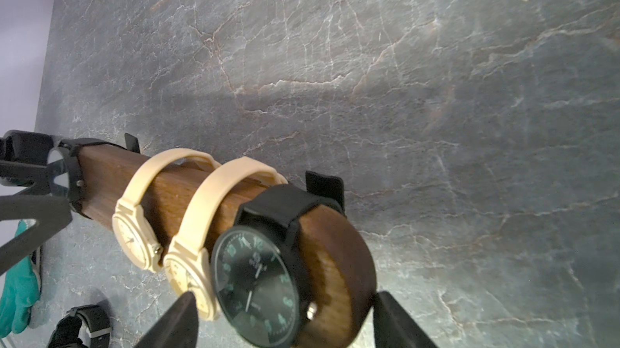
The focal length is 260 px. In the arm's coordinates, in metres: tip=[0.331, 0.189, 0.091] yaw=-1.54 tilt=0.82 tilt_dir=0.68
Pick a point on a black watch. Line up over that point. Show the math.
Black watch: at (261, 278)
Where the gripper would land: (284, 309)
Offset right in the image ~ -0.002 m
Offset up in the image ~ 0.012 m
Image right, in the arm's axes = (cos(yaw), sin(yaw)) = (cos(-1.54), sin(-1.54)) = (0.031, -1.000)
Image up, in the arm's axes = (-sin(yaw), cos(yaw)) = (1.000, 0.031)
Move = offset right * image right + offset up * image up = -0.002 * (0.031, -1.000) + 0.012 * (1.000, 0.031) = (0.012, 0.002) m
New position = tip + move = (0.331, 0.189) + (0.012, 0.002) = (0.343, 0.191) m
Distance to move = sqrt(0.012**2 + 0.002**2) = 0.012 m
Already lined up (within 0.02 m)? 0.012 < 0.02, so yes
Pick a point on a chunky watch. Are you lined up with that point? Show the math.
Chunky watch: at (188, 259)
Where the gripper would land: (284, 309)
Offset right in the image ~ -0.039 m
Offset up in the image ~ 0.014 m
Image right, in the arm's axes = (cos(yaw), sin(yaw)) = (cos(-1.54), sin(-1.54)) = (0.031, -1.000)
Image up, in the arm's axes = (-sin(yaw), cos(yaw)) = (1.000, 0.031)
Move = offset right * image right + offset up * image up = -0.039 * (0.031, -1.000) + 0.014 * (1.000, 0.031) = (0.013, 0.039) m
New position = tip + move = (0.331, 0.189) + (0.013, 0.039) = (0.344, 0.228) m
Distance to move = sqrt(0.013**2 + 0.039**2) = 0.041 m
Lined up (within 0.02 m)? 0.041 >= 0.02, so no
